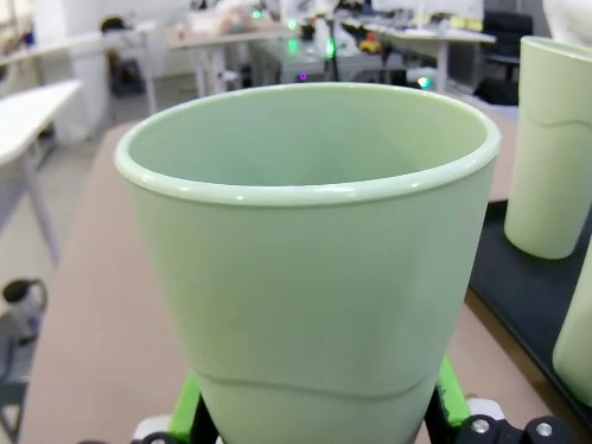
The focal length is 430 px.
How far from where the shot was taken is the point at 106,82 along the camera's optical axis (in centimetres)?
379.9

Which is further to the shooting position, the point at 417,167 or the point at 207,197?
the point at 417,167

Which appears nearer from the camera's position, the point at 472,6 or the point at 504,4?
the point at 472,6

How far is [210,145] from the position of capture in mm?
117

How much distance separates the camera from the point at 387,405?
8.7cm

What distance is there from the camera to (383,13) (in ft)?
7.572

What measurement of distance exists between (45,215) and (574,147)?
3.431ft

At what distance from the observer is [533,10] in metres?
2.910

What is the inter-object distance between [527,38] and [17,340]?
1.069m

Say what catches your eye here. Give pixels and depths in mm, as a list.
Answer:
- pale green cup (310, 295): 66 mm

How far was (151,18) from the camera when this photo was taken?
161.02 inches

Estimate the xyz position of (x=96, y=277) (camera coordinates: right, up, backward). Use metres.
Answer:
(-0.152, -0.042, -0.307)

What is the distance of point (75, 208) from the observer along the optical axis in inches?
87.43

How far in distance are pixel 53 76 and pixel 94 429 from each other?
3512mm

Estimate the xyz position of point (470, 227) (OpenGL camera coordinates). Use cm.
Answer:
(3.1, -0.1, -7.3)

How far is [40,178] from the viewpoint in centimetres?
258.8

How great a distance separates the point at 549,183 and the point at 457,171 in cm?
26.1
